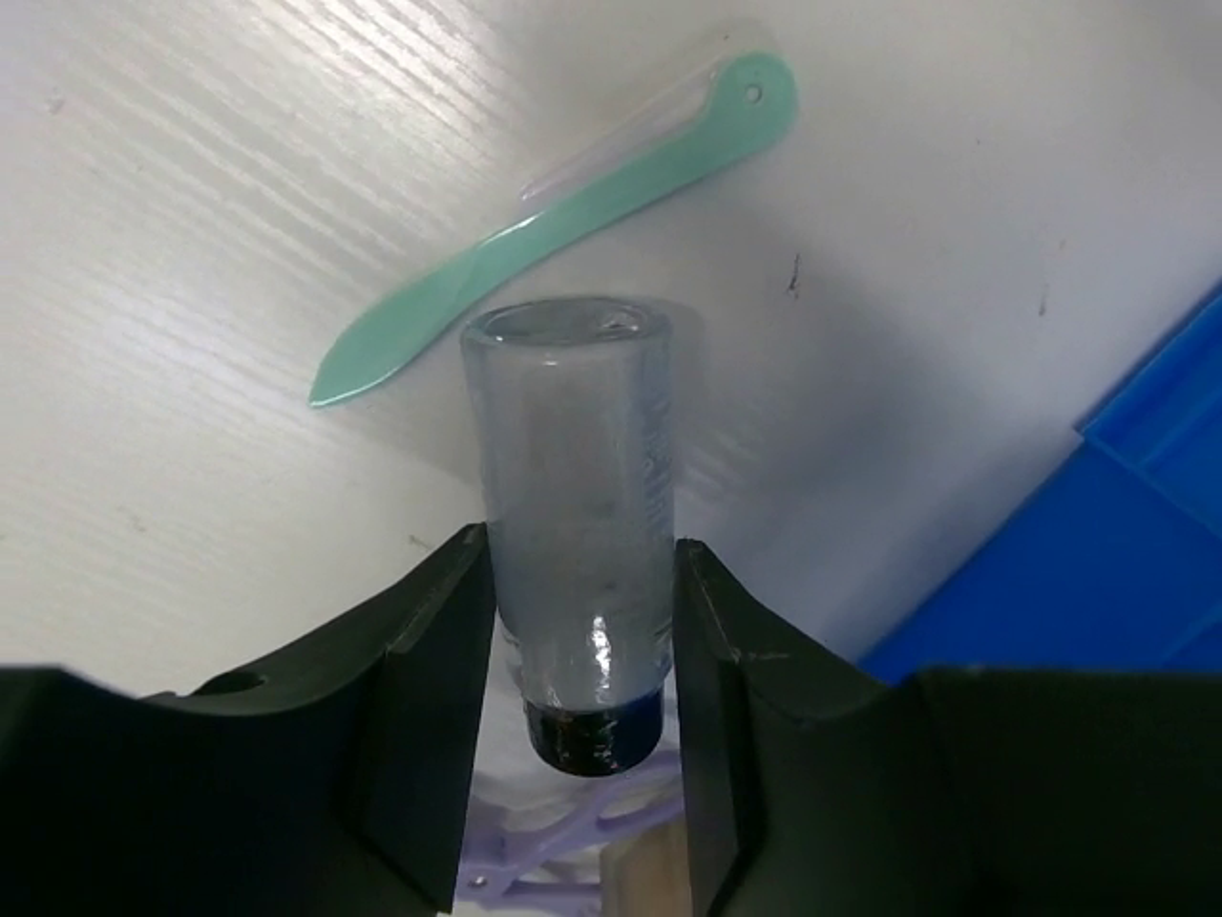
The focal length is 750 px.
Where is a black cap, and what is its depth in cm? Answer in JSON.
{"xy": [592, 744], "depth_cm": 14.3}
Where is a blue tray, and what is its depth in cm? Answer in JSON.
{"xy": [1100, 577], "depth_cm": 14.1}
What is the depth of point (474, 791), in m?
0.200
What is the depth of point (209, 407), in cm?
14.9
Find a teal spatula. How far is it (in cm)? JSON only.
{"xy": [749, 113], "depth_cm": 13.0}
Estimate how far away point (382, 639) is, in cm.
9.0
